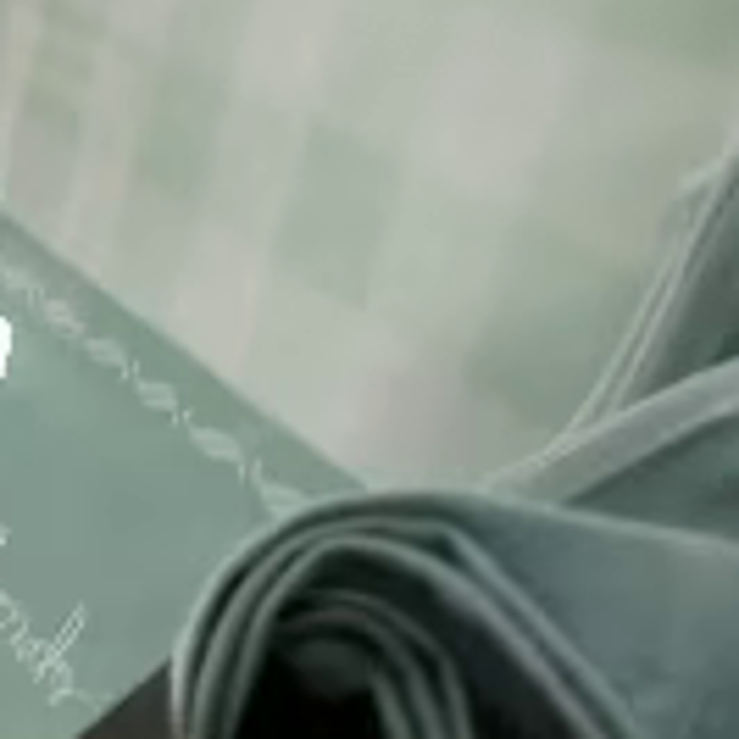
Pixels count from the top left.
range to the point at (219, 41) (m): 0.372
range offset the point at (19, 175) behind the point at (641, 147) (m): 0.208
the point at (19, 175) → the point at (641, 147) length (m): 0.279
